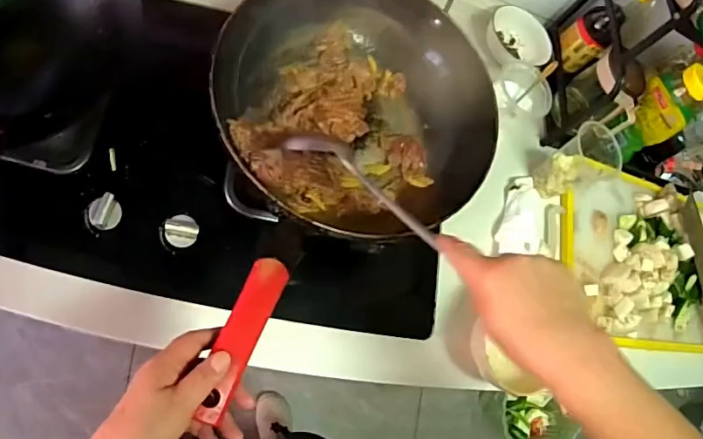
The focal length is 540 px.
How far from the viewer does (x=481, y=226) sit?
0.749m

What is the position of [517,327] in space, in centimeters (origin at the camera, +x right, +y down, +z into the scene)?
(11.9, 7.8, 36.5)

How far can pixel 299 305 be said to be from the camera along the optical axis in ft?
2.512

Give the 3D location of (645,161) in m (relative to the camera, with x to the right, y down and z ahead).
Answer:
(0.560, -0.095, 0.902)

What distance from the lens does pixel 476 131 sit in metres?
0.587

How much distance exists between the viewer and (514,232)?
0.740 m

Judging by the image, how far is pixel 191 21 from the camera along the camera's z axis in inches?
34.49

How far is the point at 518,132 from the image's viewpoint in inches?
31.04

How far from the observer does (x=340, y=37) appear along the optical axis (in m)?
0.650

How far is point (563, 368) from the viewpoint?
0.346m

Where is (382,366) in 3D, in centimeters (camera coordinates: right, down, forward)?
(4.0, 18.1, 64.4)

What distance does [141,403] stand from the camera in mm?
341
